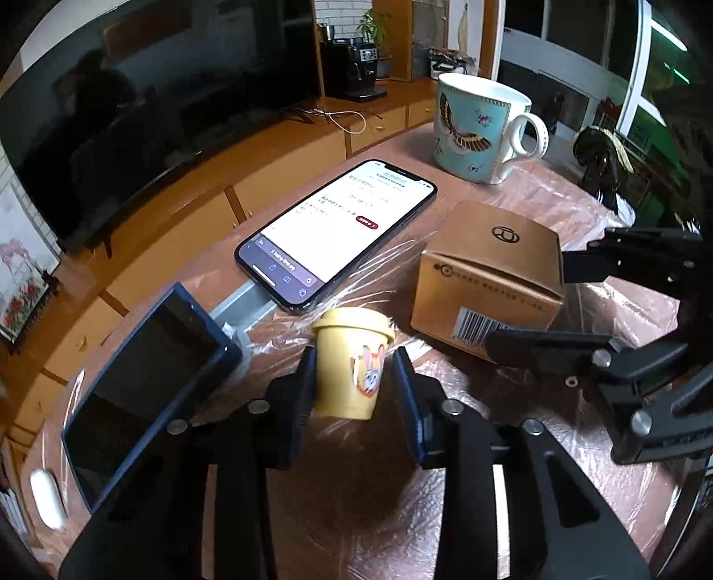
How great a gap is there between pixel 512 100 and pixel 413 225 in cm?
16.3

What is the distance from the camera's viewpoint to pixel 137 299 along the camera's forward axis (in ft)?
2.452

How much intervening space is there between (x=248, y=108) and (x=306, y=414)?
44.73 inches

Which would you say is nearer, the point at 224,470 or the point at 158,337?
the point at 224,470

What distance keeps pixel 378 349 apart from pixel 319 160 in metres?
1.120

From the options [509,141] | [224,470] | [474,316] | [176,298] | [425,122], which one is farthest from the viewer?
[425,122]

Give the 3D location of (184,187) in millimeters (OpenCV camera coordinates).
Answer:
(-609, -375, 795)

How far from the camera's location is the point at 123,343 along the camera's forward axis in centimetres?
12.1

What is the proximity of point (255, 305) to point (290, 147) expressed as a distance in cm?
95.9

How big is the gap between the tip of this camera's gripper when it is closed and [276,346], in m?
0.041

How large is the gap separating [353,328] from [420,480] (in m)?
0.076

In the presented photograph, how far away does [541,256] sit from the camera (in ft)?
0.317

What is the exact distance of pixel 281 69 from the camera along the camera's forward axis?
802mm

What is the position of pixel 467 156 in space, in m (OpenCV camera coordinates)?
(0.094, -0.113, 0.194)

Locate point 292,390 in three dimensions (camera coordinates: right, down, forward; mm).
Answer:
(-21, 33, 87)

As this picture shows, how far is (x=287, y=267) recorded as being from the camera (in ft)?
0.508

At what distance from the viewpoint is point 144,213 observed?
0.743 m

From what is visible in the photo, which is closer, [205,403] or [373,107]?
[205,403]

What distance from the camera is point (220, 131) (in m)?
0.819

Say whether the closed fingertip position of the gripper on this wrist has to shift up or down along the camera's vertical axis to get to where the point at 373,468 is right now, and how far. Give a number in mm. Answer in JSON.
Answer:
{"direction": "down", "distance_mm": 43}

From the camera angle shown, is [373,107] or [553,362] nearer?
[553,362]

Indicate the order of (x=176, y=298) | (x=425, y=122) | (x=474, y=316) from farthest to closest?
(x=425, y=122), (x=176, y=298), (x=474, y=316)

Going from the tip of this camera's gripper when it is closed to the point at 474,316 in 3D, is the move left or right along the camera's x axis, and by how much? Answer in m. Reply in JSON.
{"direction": "right", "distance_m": 0.050}

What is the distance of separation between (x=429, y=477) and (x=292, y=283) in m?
0.121

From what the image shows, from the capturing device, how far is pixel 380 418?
0.115 metres

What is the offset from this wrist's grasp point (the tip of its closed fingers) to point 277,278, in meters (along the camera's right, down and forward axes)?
(-0.043, -0.042, 0.021)

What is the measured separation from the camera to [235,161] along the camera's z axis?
85.6 cm
